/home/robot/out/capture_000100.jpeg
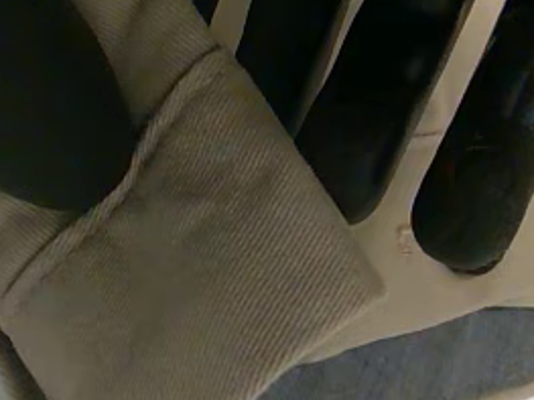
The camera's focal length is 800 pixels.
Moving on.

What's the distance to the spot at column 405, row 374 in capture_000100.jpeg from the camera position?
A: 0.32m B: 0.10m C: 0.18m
C

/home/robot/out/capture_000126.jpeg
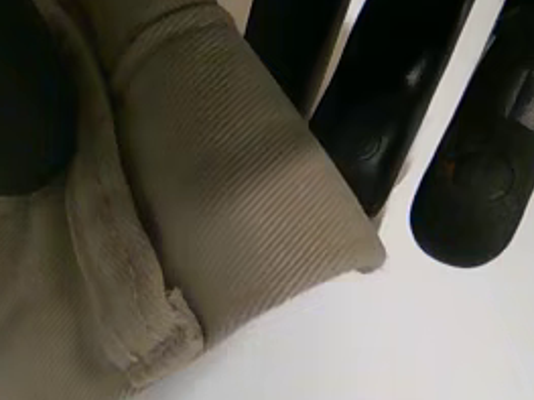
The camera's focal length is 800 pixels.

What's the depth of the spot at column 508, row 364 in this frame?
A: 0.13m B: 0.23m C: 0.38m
C

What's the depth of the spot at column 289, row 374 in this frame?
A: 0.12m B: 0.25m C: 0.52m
B

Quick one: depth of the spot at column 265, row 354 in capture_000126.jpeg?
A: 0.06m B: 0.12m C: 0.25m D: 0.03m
C

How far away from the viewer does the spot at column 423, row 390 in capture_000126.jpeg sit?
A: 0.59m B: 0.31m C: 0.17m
B

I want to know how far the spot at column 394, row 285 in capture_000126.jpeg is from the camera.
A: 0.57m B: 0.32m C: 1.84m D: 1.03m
B

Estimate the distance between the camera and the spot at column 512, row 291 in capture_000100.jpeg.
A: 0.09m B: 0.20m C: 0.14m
B

